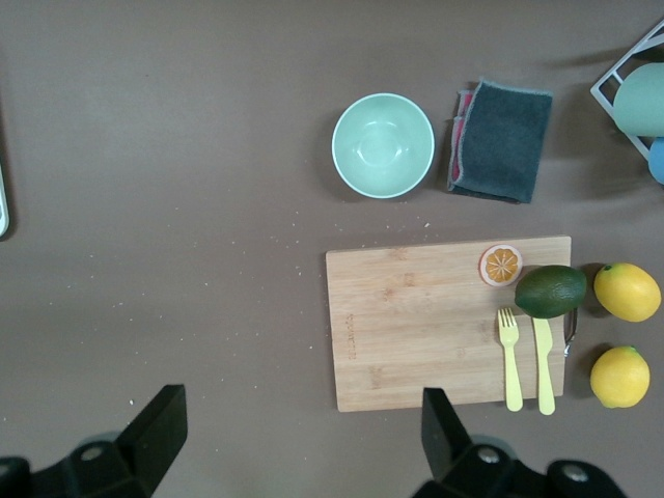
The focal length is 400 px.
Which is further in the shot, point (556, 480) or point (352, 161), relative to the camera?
point (352, 161)

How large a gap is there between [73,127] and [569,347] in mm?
745

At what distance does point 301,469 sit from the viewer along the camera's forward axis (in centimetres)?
61.9

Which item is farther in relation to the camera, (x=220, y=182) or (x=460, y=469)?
(x=220, y=182)

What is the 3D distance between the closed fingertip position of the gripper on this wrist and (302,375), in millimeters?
443

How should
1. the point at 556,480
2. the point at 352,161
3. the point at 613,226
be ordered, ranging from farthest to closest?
the point at 613,226, the point at 352,161, the point at 556,480

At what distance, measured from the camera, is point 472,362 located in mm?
568

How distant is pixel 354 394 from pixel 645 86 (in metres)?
0.51

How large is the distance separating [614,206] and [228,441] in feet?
2.13

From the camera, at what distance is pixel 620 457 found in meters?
0.61

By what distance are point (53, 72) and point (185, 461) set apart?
0.58 metres

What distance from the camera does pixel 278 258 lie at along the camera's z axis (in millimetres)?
553

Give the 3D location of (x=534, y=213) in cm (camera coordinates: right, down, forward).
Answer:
(27.1, -5.1, 54.1)

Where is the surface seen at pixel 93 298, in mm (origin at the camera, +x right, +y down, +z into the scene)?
(-341, 68, 565)

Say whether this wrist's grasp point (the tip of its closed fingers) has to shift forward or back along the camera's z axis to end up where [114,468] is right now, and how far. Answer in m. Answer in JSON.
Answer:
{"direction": "back", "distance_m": 0.063}

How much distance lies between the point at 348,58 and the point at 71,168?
0.39m

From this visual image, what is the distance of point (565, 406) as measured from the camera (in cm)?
59.8

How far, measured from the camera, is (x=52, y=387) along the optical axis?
0.59m

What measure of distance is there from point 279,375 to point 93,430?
0.30 meters

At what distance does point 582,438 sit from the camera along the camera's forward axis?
1.996 feet

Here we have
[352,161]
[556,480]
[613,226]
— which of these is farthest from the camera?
[613,226]

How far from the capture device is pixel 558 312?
0.50 metres

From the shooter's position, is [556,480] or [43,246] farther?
[43,246]

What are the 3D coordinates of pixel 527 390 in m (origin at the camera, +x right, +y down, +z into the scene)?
(0.279, 0.202, 0.576)

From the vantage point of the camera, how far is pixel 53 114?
20.31 inches

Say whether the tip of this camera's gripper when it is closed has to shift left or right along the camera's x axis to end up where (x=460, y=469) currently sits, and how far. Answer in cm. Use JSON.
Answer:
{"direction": "right", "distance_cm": 4.2}

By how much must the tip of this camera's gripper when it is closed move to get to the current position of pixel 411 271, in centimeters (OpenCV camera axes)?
(11.4, -3.2, 37.8)
